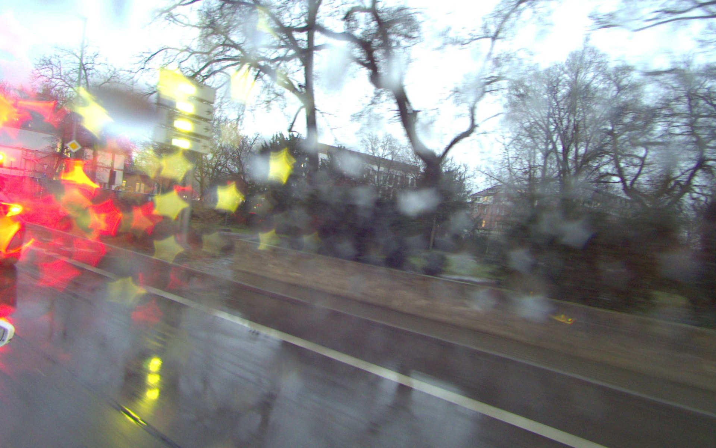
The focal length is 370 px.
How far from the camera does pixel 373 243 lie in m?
9.25

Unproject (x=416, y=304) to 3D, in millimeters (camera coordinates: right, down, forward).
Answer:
(1082, 1302, 7032)

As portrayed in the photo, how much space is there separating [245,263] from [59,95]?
41.4 ft

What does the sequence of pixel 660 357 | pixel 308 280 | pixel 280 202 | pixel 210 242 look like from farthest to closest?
pixel 280 202 > pixel 210 242 > pixel 308 280 > pixel 660 357

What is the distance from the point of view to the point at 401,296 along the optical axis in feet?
23.6

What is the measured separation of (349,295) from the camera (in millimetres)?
7773

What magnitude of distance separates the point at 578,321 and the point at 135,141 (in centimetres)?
1220

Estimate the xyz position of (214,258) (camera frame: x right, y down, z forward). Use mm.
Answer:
(-4484, 730, 11392)

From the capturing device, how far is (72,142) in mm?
15794

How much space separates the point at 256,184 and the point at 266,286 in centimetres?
3008

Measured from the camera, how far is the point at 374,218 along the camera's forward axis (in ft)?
32.5

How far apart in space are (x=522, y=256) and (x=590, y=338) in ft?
8.24

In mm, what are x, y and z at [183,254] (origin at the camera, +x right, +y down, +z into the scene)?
(-5442, 611, 11353)

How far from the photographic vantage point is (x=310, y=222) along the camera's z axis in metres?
10.1

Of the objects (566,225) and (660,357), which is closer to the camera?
(660,357)

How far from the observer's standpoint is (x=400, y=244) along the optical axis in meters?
9.42

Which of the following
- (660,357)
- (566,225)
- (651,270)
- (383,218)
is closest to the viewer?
(660,357)

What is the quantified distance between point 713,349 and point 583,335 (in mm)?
1465

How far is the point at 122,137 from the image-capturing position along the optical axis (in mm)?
11022

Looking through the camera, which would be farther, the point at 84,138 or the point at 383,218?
the point at 84,138

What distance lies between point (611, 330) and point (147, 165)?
1234 centimetres

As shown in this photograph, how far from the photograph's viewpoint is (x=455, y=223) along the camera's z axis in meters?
43.3

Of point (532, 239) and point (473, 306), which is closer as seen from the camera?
point (473, 306)
